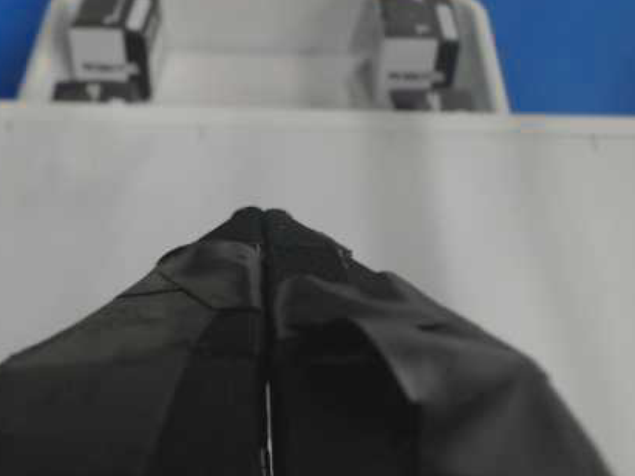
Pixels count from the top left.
- What's the difference between how far pixel column 363, row 23 is and how far pixel column 23, row 107 is from the camera? No need to be exact. Answer in a sentence.
- The distance from the camera to pixel column 363, row 23 minus the distance to pixel column 23, row 107 comes out to 15 centimeters.
- Figure out the depth difference between pixel column 226, row 53 and the closer pixel column 470, row 232
No need to be exact. Answer in a sentence.
- Behind pixel column 470, row 232, at a greater camera distance, sits pixel column 226, row 53, by 19 centimeters.
- Quick one: depth of pixel column 241, row 119? No need to be exact. Answer in a sentence.
- Pixel column 241, row 119 lies at roughly 50 centimeters from the camera.
- If I'm looking through this camera, how far away is pixel column 444, row 130? No need to be exact. Answer in a sentence.
- Pixel column 444, row 130 is at a depth of 50 centimeters.
- Where along the depth axis is pixel column 366, row 172, counting from the camera? No need to be exact. Answer in a sentence.
- Measured from the camera, pixel column 366, row 172 is 48 centimeters away.
- Pixel column 366, row 172 to pixel column 470, row 232, how far? No need to be exact. Reply in plain English.
- Straight-line distance, pixel column 366, row 172 to pixel column 470, row 232: 6 centimeters.
